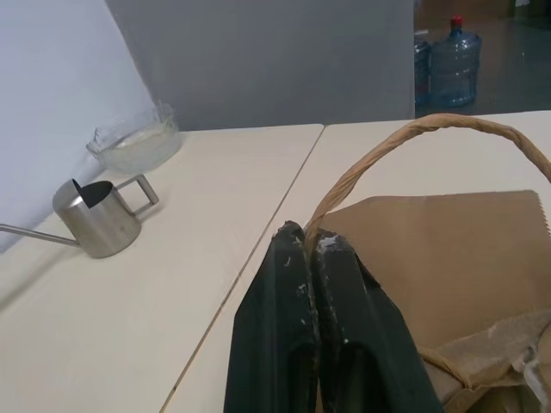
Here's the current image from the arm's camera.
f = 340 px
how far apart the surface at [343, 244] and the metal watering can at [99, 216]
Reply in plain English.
0.390 meters
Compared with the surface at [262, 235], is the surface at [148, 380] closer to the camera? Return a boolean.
True
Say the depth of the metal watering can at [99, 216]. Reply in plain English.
0.397 meters or so.
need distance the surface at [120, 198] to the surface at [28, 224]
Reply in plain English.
About 0.235 meters.
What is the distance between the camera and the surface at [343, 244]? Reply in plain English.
0.079 meters.
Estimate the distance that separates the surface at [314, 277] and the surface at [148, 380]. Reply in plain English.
They're about 0.258 meters apart.
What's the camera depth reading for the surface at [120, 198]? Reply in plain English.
Maybe 0.427 meters.
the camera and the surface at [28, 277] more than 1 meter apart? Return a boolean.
False
